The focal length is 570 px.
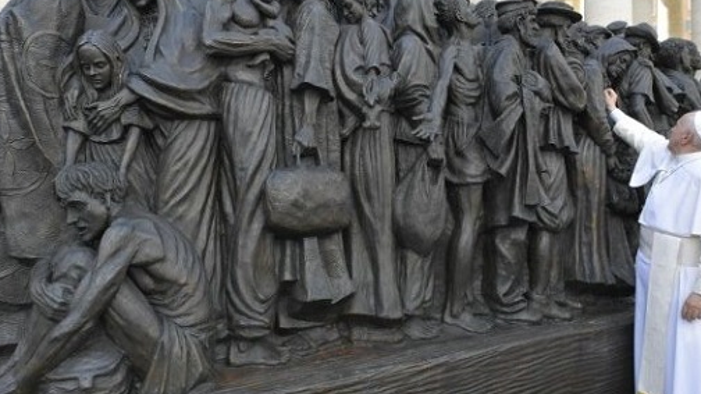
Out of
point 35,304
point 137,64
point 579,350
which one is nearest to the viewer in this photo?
point 35,304

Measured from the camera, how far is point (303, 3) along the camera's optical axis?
306 centimetres

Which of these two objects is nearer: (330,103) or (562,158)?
(330,103)

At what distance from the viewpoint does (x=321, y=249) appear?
114 inches

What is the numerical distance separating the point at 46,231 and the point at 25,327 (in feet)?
1.54

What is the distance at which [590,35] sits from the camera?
4.38m

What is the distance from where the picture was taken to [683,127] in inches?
124

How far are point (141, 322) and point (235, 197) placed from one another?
2.48 ft

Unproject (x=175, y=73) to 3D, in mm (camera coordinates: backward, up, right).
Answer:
(-2708, 595, -834)

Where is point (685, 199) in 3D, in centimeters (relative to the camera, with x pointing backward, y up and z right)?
(-309, -1, 186)

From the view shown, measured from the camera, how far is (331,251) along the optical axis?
9.50 feet

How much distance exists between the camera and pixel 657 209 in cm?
323

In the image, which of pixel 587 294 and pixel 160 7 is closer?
pixel 160 7

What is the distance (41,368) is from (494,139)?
2555mm

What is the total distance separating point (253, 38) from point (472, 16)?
151cm

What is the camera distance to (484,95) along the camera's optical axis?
3524mm

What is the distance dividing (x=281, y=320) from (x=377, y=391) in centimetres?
58

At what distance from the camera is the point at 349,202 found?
2.93 meters

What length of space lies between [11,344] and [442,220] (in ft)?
7.21

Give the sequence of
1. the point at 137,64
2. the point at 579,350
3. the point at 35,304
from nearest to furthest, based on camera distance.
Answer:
the point at 35,304 → the point at 137,64 → the point at 579,350

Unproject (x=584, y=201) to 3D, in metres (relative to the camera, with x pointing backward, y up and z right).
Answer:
(-3.85, -0.03, 1.61)

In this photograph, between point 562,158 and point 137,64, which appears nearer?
point 137,64

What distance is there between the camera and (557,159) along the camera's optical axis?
3.61 meters
